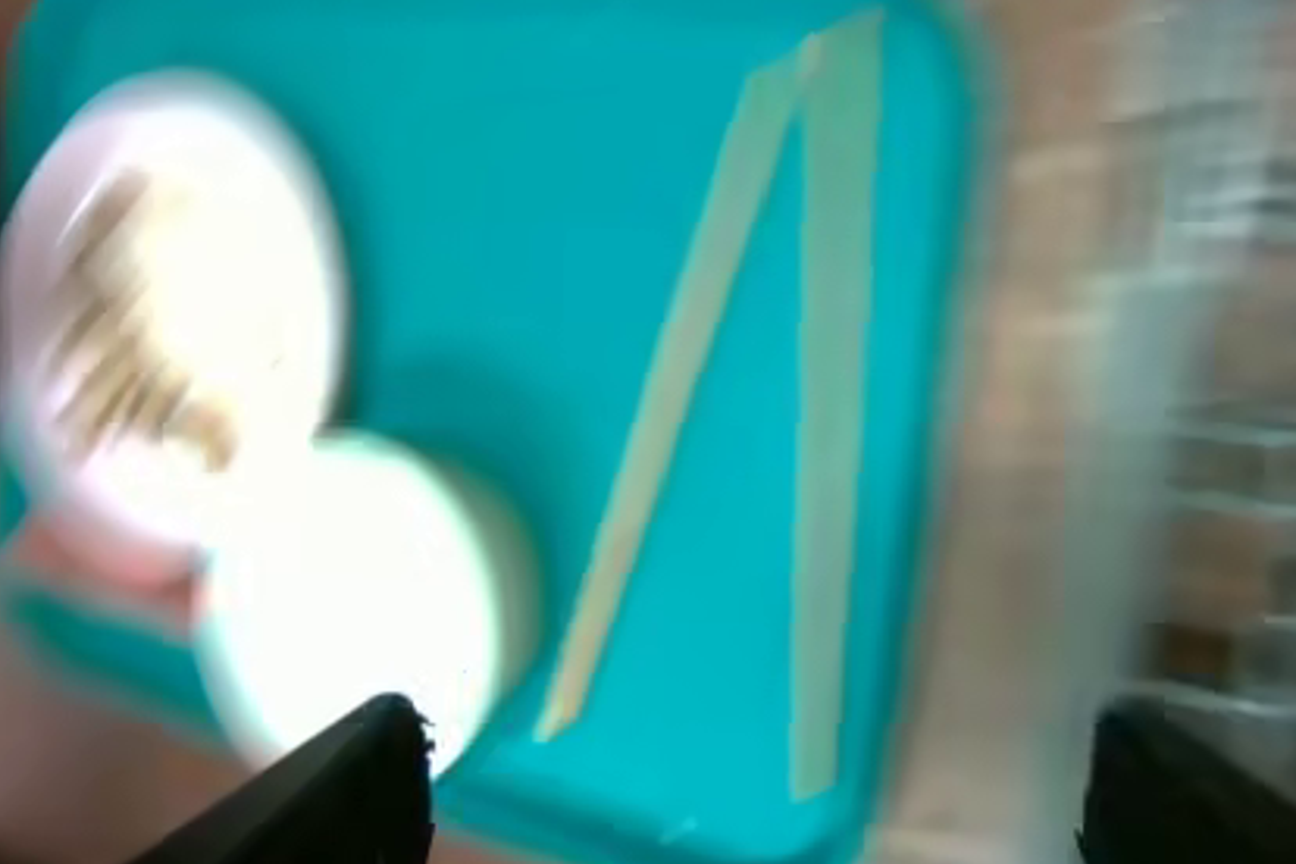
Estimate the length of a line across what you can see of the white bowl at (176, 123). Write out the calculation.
Real size ≈ 19.3 cm
Opposite edges: (167, 73), (167, 546)
Size in pixels = 546 - 73 = 473 px
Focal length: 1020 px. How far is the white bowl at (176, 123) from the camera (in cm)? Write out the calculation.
Depth = focal length × real size / size in pixels = 1020 × 19.3 / 473 = 41.6 cm
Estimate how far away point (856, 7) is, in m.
0.305
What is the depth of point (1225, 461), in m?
0.269
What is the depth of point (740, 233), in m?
0.323
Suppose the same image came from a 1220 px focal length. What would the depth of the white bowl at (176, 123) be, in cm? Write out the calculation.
Depth = focal length × real size / size in pixels = 1220 × 19.3 / 473 = 49.8 cm
